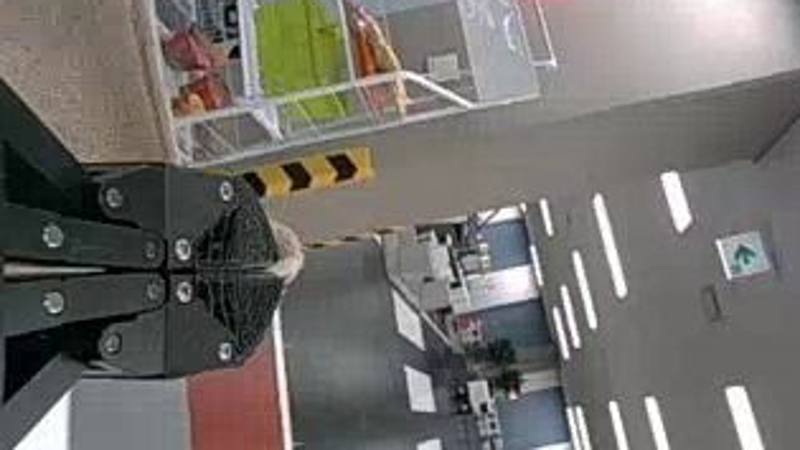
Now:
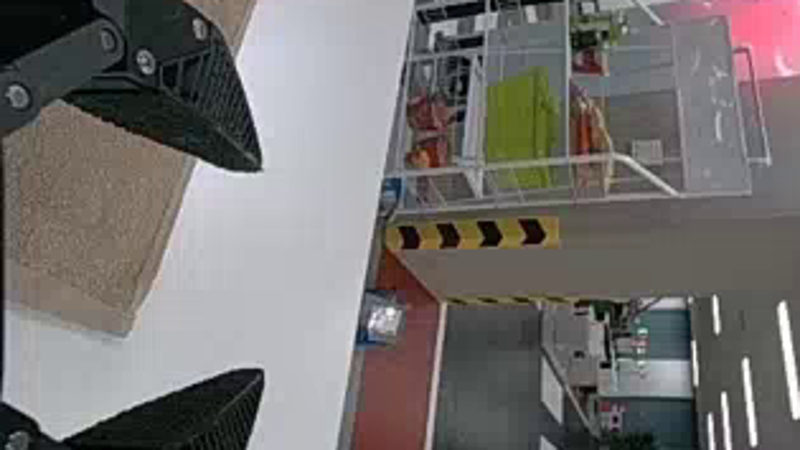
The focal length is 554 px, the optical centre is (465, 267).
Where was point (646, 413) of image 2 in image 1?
[500, 320]
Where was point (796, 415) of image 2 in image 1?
[621, 294]
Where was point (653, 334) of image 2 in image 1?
[495, 246]
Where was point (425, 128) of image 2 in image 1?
[190, 67]
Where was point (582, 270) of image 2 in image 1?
[403, 198]
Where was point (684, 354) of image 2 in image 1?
[526, 259]
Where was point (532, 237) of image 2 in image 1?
[343, 173]
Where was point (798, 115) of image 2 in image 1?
[575, 15]
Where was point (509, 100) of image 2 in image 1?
[279, 25]
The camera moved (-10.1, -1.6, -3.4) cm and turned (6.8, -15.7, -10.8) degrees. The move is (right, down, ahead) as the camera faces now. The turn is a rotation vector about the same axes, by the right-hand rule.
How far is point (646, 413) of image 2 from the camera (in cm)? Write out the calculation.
In image 1: (500, 320)
Lens distortion: small
With the camera's turn undone = (500, 320) rotated by (-6.8, 15.7, 10.8) degrees = (642, 413)
Shift in x = 642 - 646 = -4 px, too small to triangulate
Depth ≈ 1240.9 cm
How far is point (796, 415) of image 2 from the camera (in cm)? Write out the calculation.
In image 1: (621, 294)
Lens distortion: small
With the camera's turn undone = (621, 294) rotated by (-6.8, 15.7, 10.8) degrees = (791, 417)
Shift in x = 791 - 796 = -5 px, too small to triangulate
Depth ≈ 574.2 cm
